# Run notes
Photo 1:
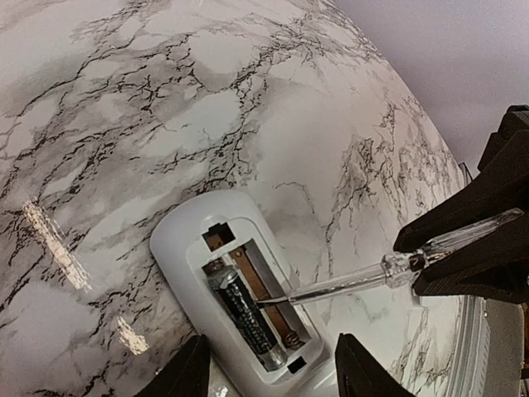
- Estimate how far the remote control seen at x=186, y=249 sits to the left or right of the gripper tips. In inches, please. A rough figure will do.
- left by 1 in
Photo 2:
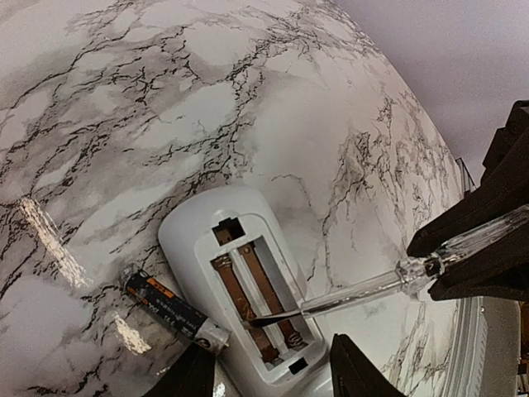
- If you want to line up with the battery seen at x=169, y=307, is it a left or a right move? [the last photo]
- left
